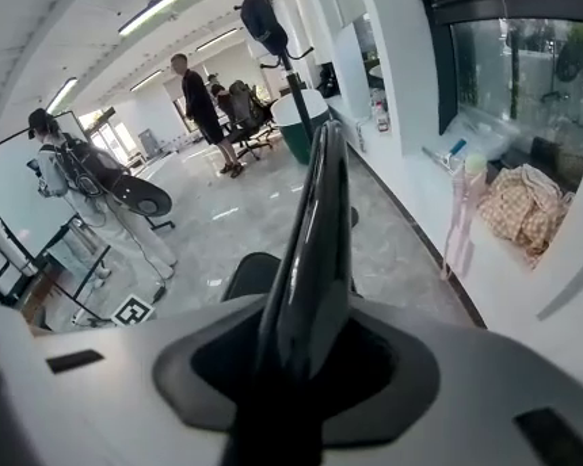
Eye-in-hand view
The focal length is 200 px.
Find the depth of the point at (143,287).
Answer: 1.65 m or so.
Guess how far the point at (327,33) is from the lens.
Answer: The depth is 1.11 m.
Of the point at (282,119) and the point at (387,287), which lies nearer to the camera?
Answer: Going with the point at (387,287).
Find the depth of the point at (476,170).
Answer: Maybe 0.48 m.
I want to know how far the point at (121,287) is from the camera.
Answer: Maybe 1.77 m.
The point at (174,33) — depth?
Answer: About 2.49 m.
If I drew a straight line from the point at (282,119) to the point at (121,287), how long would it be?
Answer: It's about 2.46 m.
